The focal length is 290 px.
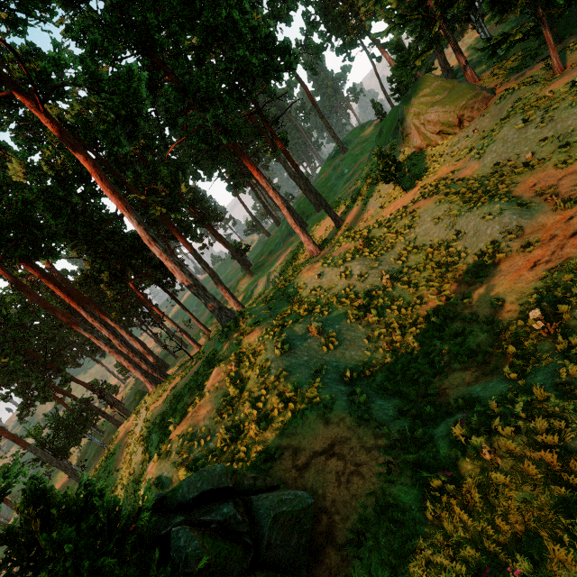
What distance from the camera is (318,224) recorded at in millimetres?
32125

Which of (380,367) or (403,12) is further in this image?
(403,12)

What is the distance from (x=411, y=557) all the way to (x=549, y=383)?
166 inches

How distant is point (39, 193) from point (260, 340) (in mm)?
20345

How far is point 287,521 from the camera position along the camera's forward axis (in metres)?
5.56

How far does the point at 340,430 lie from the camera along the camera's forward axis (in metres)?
8.16

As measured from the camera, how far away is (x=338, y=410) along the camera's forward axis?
28.8 feet

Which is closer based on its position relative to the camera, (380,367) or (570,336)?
(570,336)

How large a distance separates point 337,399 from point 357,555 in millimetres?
3966

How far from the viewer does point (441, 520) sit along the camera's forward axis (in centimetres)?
531

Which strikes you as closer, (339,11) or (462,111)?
(462,111)

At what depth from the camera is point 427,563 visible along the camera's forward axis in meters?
4.96

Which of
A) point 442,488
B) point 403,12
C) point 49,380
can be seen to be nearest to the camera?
point 442,488

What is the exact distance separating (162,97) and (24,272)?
3115 cm

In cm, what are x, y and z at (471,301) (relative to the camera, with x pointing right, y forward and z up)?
(644, 1013, -46)

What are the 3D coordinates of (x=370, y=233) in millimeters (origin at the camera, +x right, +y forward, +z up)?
(4700, 16438, 3108)

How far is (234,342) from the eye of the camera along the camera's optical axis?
553 inches

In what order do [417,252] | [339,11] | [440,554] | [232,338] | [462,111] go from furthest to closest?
[339,11] → [462,111] → [232,338] → [417,252] → [440,554]

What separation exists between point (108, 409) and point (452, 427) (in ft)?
266

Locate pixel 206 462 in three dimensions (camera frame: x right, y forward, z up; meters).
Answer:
(-2.72, 9.60, -5.78)

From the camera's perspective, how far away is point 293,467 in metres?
8.05

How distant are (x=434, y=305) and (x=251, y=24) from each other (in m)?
22.7

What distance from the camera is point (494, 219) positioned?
11023 mm
